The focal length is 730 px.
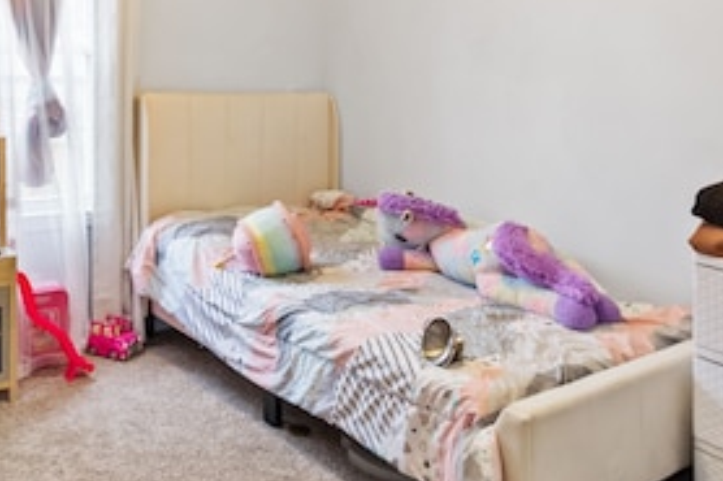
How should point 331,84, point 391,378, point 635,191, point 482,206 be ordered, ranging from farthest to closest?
point 331,84 > point 482,206 > point 635,191 > point 391,378

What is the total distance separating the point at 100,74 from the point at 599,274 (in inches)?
94.9

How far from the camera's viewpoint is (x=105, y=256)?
11.5 feet

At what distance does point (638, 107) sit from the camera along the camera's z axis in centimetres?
293

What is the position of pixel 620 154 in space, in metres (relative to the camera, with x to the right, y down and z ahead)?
(0.98, -0.36, 3.01)

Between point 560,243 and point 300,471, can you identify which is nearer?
point 300,471

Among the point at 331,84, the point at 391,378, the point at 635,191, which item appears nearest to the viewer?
the point at 391,378

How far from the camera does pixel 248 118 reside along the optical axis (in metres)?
3.91

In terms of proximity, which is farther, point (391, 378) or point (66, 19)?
point (66, 19)

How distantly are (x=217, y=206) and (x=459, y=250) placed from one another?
4.66ft

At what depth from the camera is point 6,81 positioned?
3.11 metres

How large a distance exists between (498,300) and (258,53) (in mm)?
2115

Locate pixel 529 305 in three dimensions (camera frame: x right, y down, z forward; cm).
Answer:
(55, 20, 270)

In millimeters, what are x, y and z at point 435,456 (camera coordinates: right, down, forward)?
(173, 546, 2074)

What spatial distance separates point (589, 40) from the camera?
9.97ft

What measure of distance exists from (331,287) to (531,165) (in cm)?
110

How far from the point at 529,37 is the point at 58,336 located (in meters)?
2.45

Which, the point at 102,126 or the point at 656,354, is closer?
the point at 656,354

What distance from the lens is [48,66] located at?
3173 mm

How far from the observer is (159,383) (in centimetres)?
318

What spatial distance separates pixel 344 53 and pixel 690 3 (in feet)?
6.42

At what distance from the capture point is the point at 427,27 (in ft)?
12.1

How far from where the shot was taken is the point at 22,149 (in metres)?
3.20
